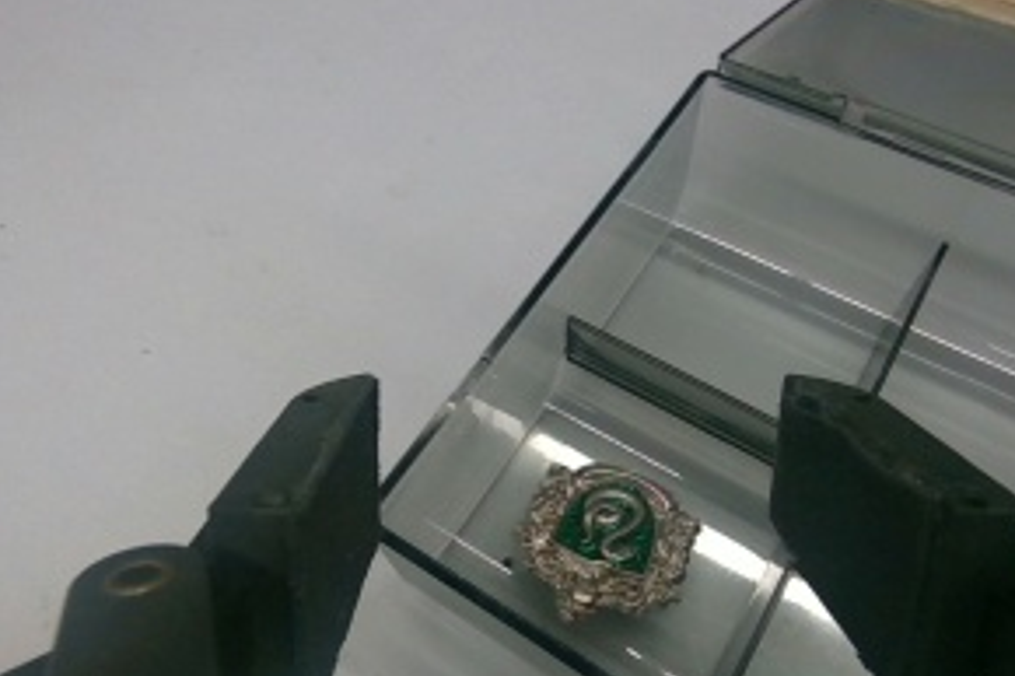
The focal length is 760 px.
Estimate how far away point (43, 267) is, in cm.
20.6
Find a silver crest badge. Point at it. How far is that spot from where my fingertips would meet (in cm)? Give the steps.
Where the fingertips would meet: at (569, 429), depth ≈ 11.2 cm
Silver crest badge: at (607, 530), depth ≈ 15.2 cm
Ahead = object depth - fingertip depth = 15.2 - 11.2 = 4.0 cm
Right of the fingertips ≈ 1.1 cm
Down from the fingertips ≈ 2.3 cm
Distance = √(ahead² + right² + down²) = √(4.0² + 1.1² + 2.3²) = 4.7 cm
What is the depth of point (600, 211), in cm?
14.7
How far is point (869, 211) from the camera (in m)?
0.177
